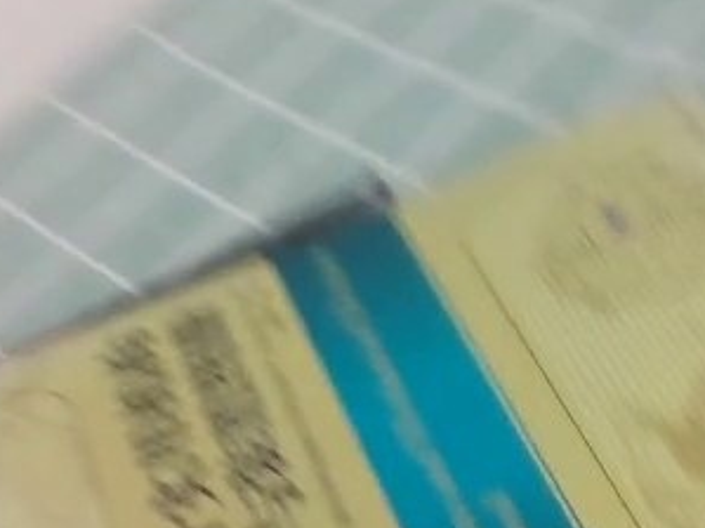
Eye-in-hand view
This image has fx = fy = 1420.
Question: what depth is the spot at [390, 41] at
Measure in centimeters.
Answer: 55.7

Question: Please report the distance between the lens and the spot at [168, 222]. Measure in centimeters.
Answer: 50.8

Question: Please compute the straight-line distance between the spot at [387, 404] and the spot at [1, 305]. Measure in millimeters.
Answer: 162

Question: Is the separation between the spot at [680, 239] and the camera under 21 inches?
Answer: Yes.

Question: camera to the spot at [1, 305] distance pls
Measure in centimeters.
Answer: 49.8

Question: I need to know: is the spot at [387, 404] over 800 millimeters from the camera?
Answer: No.

